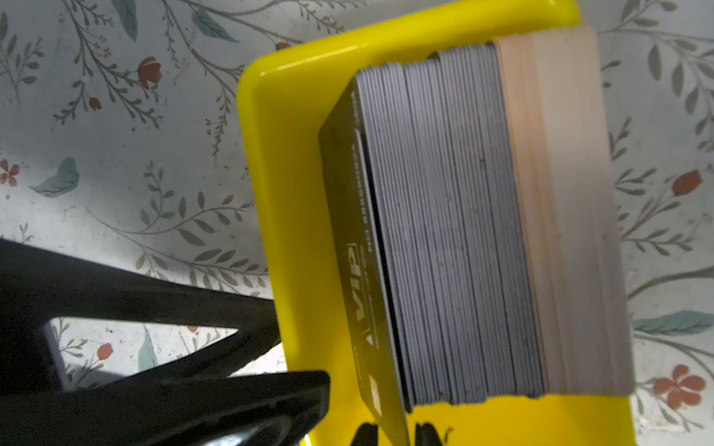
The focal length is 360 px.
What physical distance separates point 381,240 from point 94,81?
0.160 m

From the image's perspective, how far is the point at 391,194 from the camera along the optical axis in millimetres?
94

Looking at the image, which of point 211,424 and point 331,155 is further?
point 331,155

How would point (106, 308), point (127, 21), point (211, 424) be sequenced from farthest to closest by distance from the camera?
point (127, 21) > point (106, 308) > point (211, 424)

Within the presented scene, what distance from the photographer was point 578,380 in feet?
0.267

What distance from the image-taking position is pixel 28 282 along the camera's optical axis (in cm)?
8.9

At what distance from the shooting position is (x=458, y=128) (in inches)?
3.50

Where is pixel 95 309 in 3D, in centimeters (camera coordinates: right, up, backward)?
(-6.4, -2.0, -9.7)

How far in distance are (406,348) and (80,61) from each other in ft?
0.615

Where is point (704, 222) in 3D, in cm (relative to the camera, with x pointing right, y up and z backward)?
(12.0, 0.0, -11.1)

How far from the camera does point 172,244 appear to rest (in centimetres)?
17.1

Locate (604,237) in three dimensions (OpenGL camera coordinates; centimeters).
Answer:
(5.9, -0.3, -7.9)

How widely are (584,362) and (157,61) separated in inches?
7.50

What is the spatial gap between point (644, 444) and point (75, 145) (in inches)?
10.44

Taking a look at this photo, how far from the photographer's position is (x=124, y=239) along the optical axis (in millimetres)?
178

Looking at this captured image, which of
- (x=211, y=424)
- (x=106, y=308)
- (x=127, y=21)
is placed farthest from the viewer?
(x=127, y=21)

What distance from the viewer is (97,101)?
178mm

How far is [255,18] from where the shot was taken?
6.11 inches

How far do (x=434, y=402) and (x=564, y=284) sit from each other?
0.044 m

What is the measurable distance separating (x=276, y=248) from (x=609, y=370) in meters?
0.092

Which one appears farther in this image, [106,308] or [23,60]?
[23,60]

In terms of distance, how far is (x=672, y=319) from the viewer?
0.115m

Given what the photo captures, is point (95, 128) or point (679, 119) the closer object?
point (679, 119)
